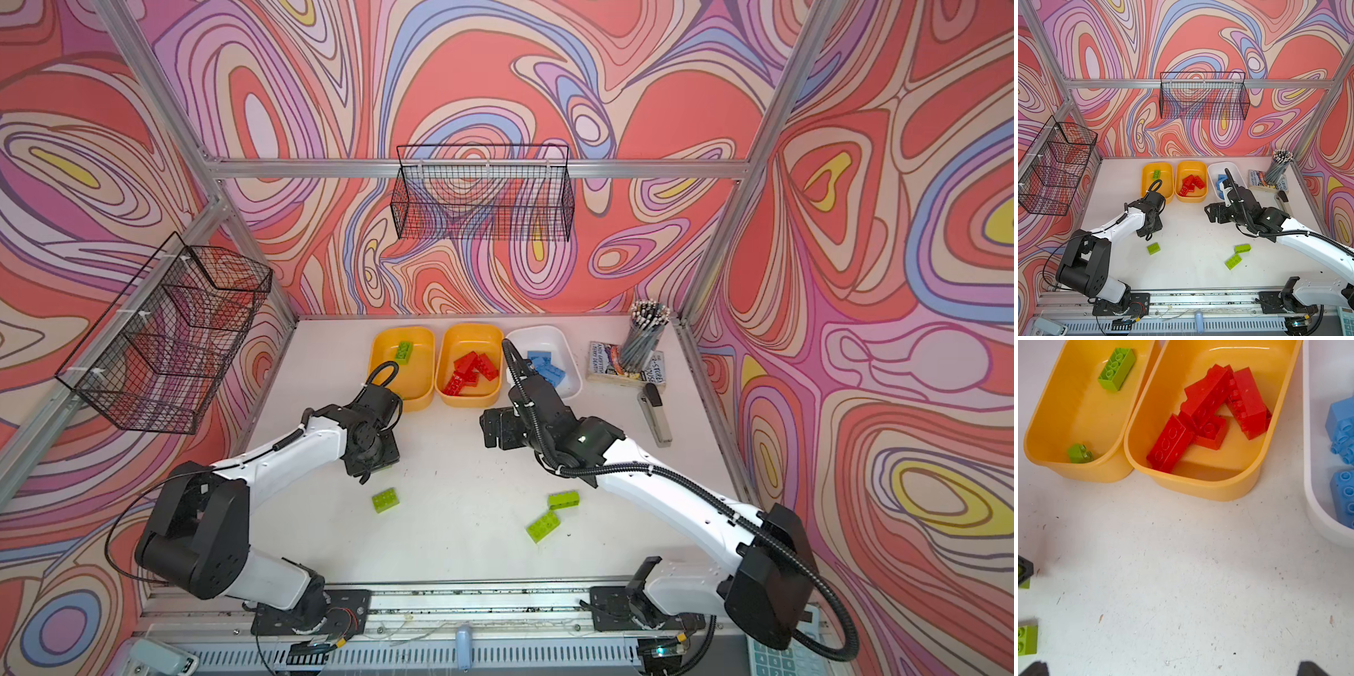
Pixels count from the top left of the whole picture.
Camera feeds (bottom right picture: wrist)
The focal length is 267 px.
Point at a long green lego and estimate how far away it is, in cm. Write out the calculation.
Pixel: (1117, 368)
Opposite edges: (1105, 389), (1128, 348)
Apparent size = √((1128 − 1105)² + (389 − 348)²) = 47 px
Actual size ≈ 7.7 cm
Depth = focal length × actual size ÷ apparent size = 267 × 7.7 ÷ 47 = 43.7 cm
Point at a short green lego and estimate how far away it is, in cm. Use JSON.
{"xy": [1080, 453], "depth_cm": 37.4}
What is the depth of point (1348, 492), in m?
0.257
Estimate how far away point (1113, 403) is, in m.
0.433
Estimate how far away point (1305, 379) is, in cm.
26.1
